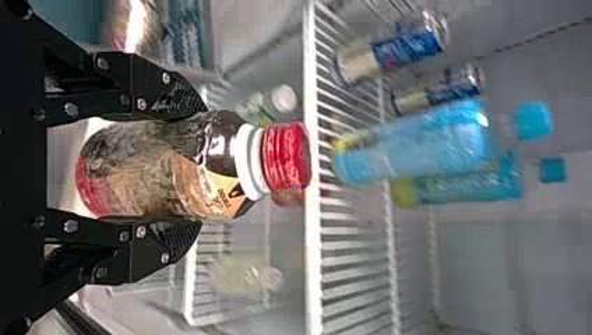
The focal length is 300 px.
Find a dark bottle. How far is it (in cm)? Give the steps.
Pixel: (138, 168)
Endpoints: (188, 118), (199, 219)
Span in pixels = √((199 − 188)² + (219 − 118)²) = 102 px
Physical span ≈ 5.3 cm
Depth = focal length × physical span / span in pixels = 300 × 5.3 / 102 = 15.6 cm
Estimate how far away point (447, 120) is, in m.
0.275
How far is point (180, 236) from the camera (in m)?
0.156
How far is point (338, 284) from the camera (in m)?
0.370
